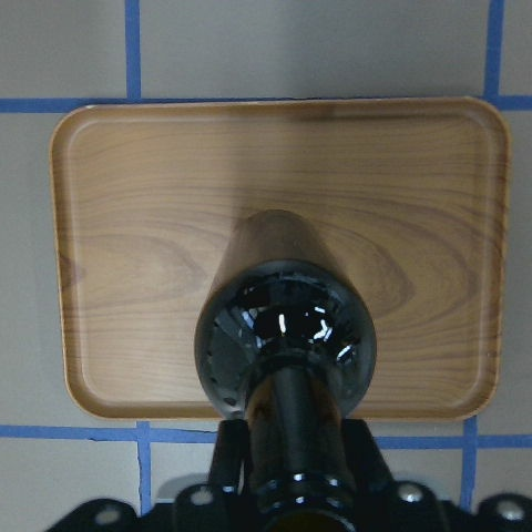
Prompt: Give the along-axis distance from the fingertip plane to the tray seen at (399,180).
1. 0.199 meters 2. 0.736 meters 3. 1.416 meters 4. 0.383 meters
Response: 1.

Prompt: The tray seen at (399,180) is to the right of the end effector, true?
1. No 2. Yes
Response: 2.

